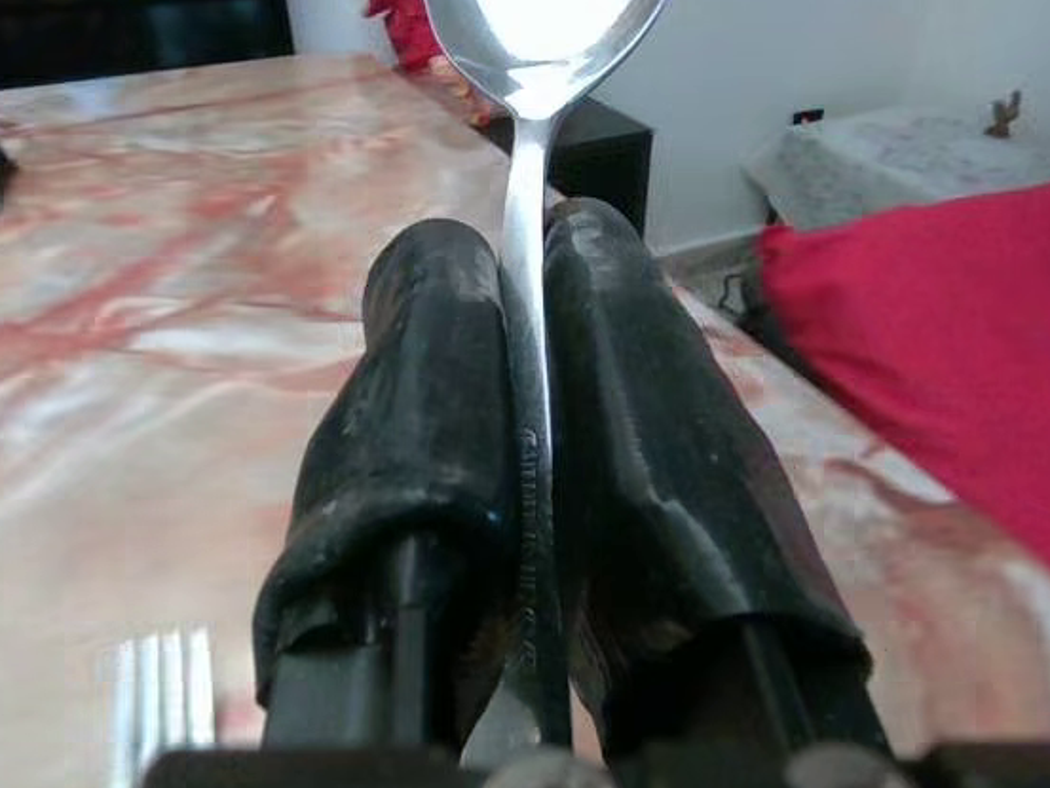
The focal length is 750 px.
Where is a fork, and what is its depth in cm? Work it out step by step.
Position in the image: (162, 671)
Edge pixels: (114, 715), (213, 715)
Size in pixels = 213 − 114 = 99 px
Real size ≈ 2.5 cm
Depth = focal length × real size / size in pixels = 750 × 2.5 / 99 = 18.9 cm
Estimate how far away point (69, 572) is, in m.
0.227
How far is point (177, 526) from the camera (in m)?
0.244
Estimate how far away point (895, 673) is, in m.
0.197
